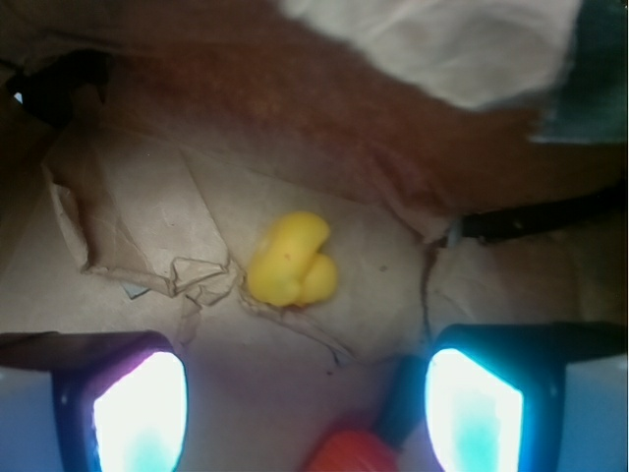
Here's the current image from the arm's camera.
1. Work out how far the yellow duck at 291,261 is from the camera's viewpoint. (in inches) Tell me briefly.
About 3.8 inches from the camera.
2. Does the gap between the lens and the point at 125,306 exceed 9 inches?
No.
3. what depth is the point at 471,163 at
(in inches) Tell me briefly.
Depth: 4.0 inches.
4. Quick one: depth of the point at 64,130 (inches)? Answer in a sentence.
The point at 64,130 sits about 4.3 inches away.
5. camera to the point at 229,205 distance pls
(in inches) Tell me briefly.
Roughly 4.9 inches.
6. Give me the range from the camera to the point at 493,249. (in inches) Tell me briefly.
4.4 inches.
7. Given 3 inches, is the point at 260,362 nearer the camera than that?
No.
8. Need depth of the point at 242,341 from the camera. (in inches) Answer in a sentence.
The depth is 4.5 inches.
